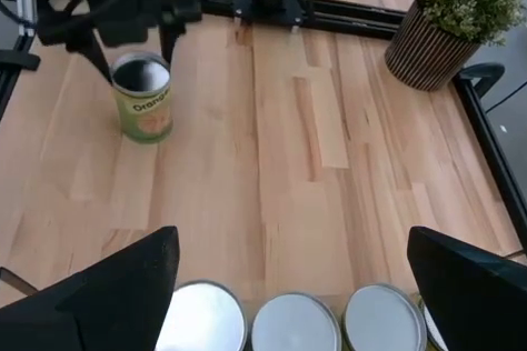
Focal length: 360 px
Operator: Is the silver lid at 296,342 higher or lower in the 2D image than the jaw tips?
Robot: Lower
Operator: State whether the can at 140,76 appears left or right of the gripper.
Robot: Left
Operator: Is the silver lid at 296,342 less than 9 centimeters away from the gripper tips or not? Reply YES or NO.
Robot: NO
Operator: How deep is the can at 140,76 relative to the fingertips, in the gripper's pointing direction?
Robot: 0.331 meters
